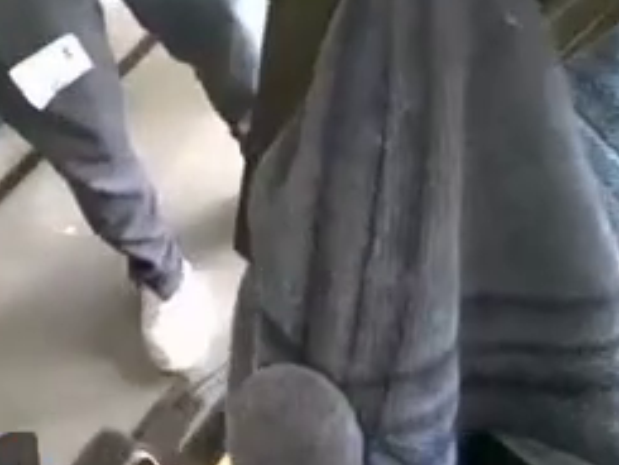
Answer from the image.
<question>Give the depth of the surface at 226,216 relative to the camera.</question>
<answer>180.9 centimetres from the camera.</answer>
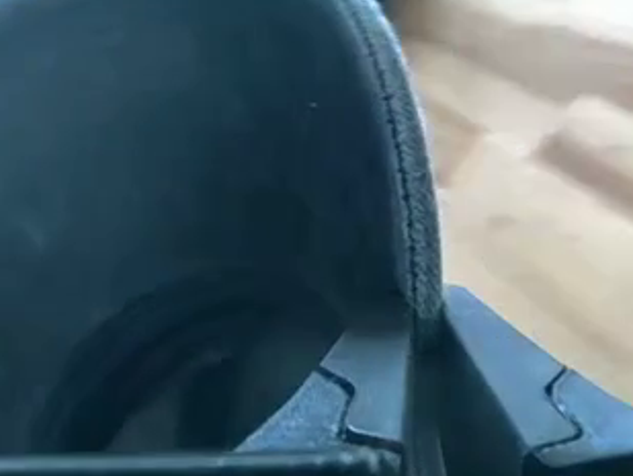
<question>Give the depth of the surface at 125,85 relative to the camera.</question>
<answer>16.9 centimetres from the camera.</answer>
